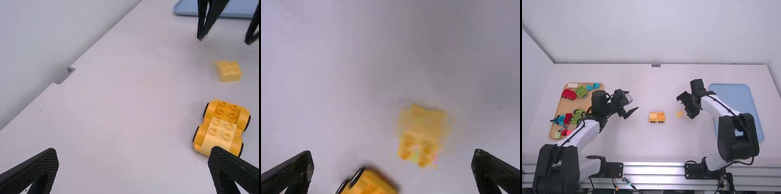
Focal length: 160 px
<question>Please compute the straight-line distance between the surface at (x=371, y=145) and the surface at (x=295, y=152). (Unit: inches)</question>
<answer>Straight line: 6.4 inches.</answer>
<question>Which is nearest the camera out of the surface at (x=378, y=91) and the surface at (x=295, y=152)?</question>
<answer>That would be the surface at (x=378, y=91).</answer>
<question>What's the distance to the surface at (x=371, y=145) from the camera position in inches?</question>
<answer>Roughly 7.6 inches.</answer>
